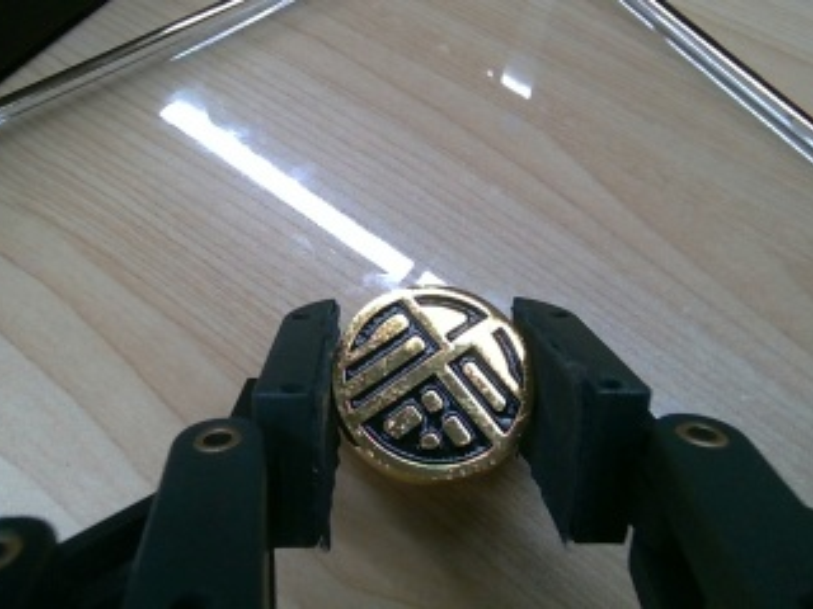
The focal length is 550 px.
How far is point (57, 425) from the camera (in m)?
0.115
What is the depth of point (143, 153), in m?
0.144
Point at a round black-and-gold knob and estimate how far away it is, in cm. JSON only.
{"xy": [433, 384], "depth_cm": 8.5}
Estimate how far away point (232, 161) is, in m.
0.143
